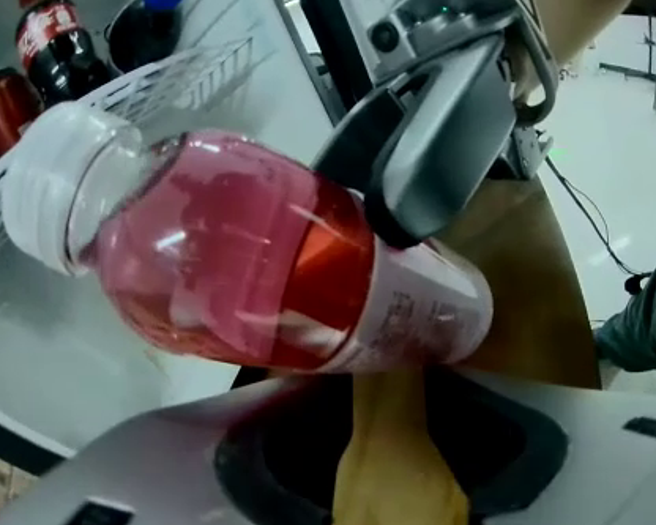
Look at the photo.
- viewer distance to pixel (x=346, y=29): 197 mm.
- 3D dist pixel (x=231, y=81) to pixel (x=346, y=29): 173 mm.
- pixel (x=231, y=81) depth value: 279 mm.
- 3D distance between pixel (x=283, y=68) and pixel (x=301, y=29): 56 mm.
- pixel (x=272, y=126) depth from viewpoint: 317 mm.
